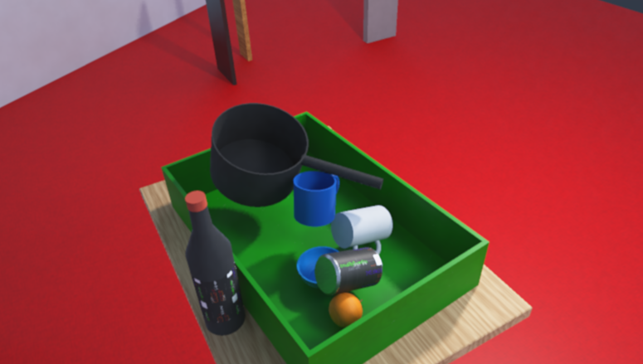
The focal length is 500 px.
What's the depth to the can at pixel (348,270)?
about 87.8 cm

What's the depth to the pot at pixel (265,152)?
about 115.0 cm

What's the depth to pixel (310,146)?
about 134.3 cm

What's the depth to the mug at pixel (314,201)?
about 96.2 cm

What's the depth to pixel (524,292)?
about 212.9 cm

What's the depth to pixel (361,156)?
about 114.8 cm

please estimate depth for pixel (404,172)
about 281.3 cm

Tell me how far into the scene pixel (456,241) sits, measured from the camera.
about 97.7 cm

